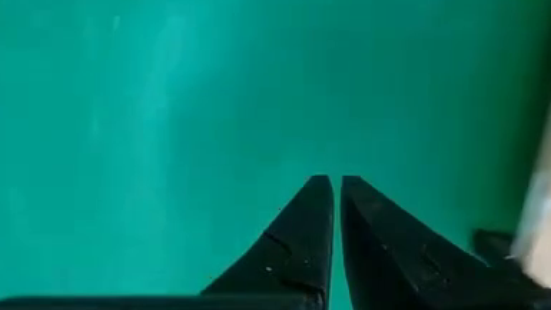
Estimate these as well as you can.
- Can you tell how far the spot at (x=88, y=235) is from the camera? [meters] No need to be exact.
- That's 0.24 meters.
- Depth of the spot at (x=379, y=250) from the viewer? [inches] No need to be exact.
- Looks like 3 inches.
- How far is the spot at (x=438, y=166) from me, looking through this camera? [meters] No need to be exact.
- The camera is 0.24 meters from the spot at (x=438, y=166).
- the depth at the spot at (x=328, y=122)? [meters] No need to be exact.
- Depth: 0.23 meters.
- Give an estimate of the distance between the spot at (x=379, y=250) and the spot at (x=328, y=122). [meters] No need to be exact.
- Estimated: 0.16 meters.
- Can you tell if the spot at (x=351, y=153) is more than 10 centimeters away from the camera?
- yes
